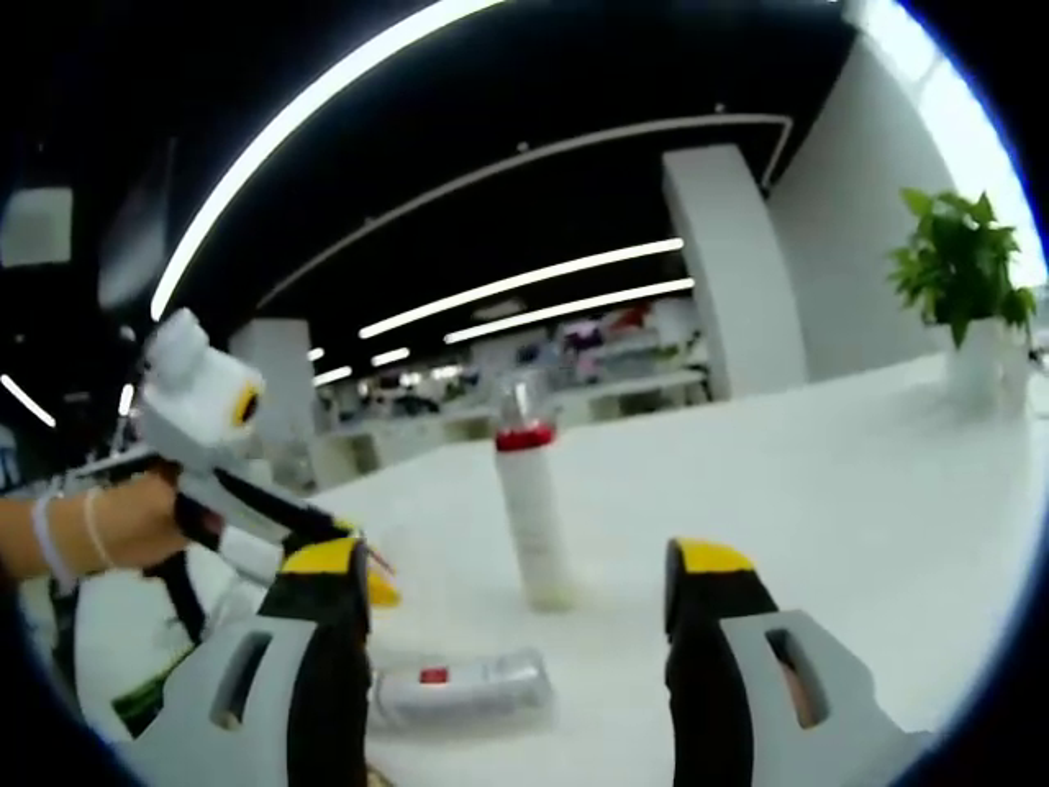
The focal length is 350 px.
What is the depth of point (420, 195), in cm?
256.8
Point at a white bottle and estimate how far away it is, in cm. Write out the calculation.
Pixel: (526, 433)
Edge pixels: (504, 495), (554, 489)
Apparent size = √((554 - 504)² + (495 - 489)²) = 50 px
True size ≈ 3.1 cm
Depth = focal length × true size / apparent size = 350 × 3.1 / 50 = 21.7 cm
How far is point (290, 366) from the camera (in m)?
4.005
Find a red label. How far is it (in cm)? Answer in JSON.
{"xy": [435, 673], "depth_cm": 12.4}
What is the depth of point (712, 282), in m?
2.276
